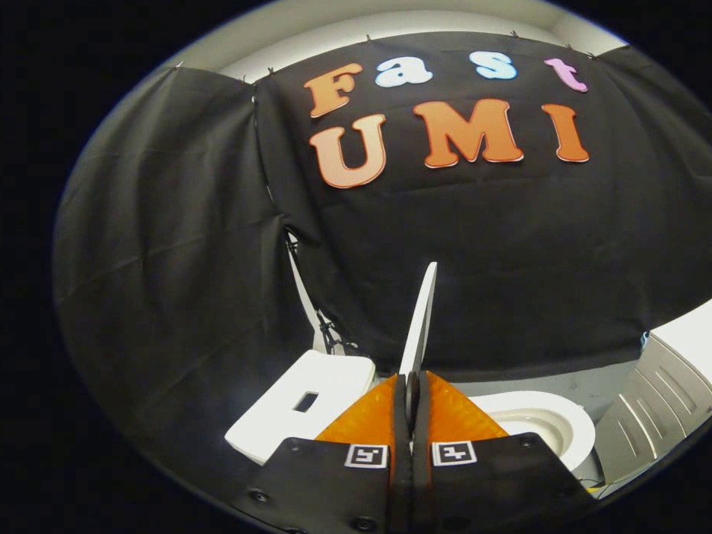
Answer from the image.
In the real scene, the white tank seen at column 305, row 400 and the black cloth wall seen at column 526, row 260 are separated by 919 mm, point to point.
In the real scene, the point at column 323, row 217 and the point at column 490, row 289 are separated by 822 mm, point to point.
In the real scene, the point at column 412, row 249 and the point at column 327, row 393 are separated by 717 mm, point to point.
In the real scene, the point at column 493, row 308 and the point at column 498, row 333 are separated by 158 mm, point to point.
